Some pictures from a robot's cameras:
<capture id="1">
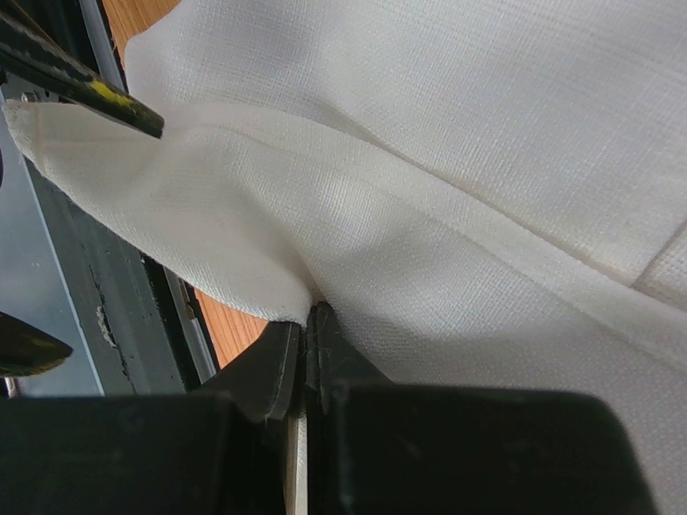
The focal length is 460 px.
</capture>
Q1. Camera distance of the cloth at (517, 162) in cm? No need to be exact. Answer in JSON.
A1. {"answer_cm": 10}

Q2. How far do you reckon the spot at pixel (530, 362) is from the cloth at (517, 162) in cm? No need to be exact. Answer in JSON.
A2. {"answer_cm": 5}

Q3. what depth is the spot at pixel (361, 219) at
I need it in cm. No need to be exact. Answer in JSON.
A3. {"answer_cm": 13}

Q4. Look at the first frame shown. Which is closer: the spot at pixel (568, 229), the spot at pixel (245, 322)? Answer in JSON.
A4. {"answer": "spot at pixel (568, 229)"}

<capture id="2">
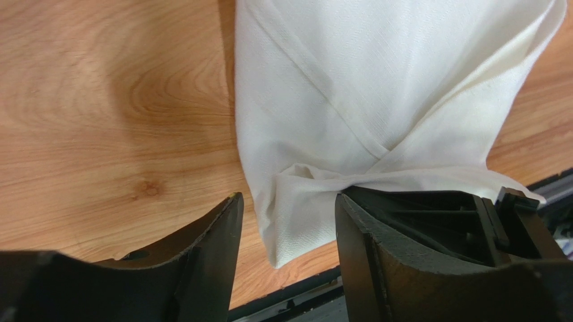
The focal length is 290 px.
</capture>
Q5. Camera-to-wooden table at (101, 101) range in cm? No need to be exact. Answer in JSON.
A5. {"answer_cm": 13}

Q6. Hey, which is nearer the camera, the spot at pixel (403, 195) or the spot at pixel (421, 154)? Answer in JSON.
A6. {"answer": "spot at pixel (403, 195)"}

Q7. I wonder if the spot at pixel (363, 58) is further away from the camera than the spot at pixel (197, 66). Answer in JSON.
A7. {"answer": true}

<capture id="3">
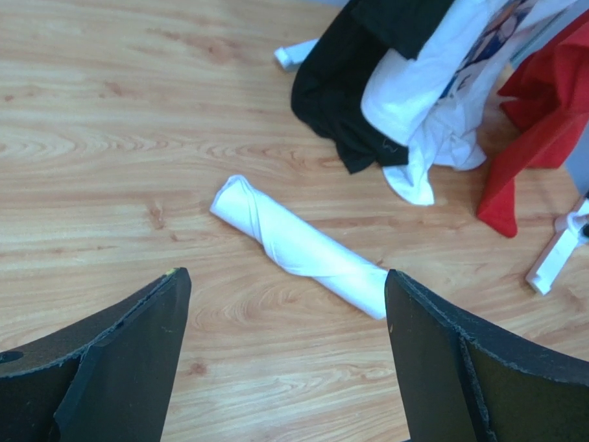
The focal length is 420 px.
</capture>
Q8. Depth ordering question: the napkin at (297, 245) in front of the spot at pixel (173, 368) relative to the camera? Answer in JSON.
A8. {"answer": false}

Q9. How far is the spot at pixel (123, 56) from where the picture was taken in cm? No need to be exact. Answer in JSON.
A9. {"answer_cm": 55}

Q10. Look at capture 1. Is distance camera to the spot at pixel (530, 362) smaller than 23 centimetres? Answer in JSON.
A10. {"answer": true}

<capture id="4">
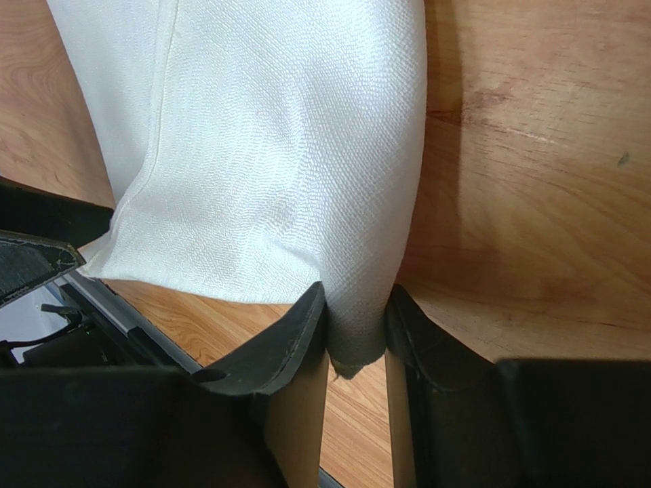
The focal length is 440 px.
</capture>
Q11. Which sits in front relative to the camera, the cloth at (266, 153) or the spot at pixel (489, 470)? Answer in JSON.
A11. {"answer": "spot at pixel (489, 470)"}

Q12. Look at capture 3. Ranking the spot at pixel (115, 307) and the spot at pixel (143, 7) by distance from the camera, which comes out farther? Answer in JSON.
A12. {"answer": "spot at pixel (143, 7)"}

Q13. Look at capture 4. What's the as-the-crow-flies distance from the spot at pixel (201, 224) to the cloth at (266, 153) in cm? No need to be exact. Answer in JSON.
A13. {"answer_cm": 6}

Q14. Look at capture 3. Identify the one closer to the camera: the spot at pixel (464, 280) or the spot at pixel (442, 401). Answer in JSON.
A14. {"answer": "spot at pixel (442, 401)"}

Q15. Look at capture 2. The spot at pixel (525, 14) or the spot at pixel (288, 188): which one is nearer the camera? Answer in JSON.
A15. {"answer": "spot at pixel (288, 188)"}

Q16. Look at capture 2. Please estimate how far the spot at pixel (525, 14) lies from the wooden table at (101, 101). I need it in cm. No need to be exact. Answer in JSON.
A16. {"answer_cm": 28}

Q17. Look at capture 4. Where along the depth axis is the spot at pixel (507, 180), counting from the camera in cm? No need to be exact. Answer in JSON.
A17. {"answer_cm": 11}

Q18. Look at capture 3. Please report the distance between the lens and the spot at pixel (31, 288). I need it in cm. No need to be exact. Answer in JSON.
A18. {"answer_cm": 39}

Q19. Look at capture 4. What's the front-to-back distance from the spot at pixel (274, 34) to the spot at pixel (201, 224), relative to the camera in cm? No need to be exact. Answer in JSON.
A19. {"answer_cm": 6}

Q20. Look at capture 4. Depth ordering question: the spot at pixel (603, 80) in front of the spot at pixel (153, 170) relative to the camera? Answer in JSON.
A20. {"answer": true}

